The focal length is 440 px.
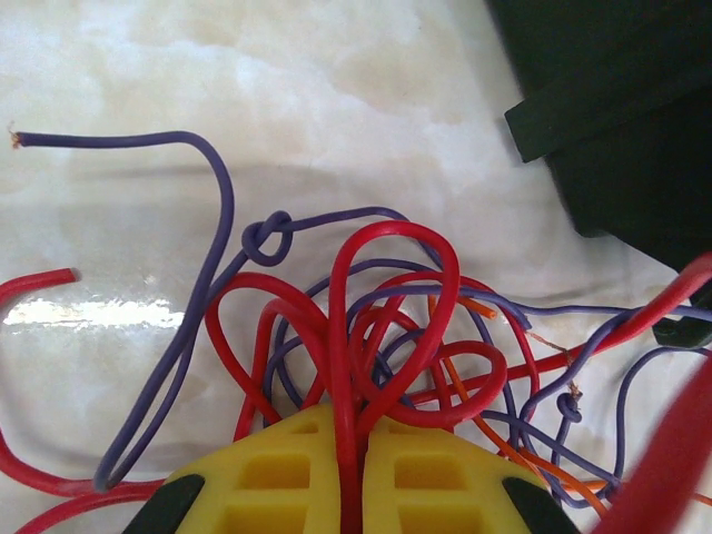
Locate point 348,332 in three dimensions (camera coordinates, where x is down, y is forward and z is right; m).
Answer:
(0.013, 0.094, 0.000)

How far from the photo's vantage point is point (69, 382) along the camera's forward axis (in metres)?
0.090

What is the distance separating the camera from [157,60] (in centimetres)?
9.7

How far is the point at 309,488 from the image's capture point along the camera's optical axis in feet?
0.200

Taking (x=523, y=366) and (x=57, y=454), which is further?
(x=523, y=366)

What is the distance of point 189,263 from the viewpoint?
96mm

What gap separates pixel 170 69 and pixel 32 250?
0.049 m

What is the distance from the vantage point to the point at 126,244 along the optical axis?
0.094 m

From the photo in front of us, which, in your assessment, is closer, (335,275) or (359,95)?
(335,275)

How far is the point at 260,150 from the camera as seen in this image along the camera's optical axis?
101 mm

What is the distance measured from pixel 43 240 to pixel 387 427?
8.0 centimetres

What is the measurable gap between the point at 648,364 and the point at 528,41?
9.4 cm

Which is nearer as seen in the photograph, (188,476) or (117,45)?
(188,476)

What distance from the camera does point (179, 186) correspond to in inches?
3.80

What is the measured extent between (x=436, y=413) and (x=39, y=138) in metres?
0.096

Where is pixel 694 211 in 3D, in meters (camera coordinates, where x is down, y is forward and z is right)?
(-0.011, 0.083, 0.066)

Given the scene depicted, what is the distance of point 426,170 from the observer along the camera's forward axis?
0.110 m

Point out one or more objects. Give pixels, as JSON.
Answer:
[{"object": "red wire", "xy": [339, 356]}, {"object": "cables", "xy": [388, 333]}]
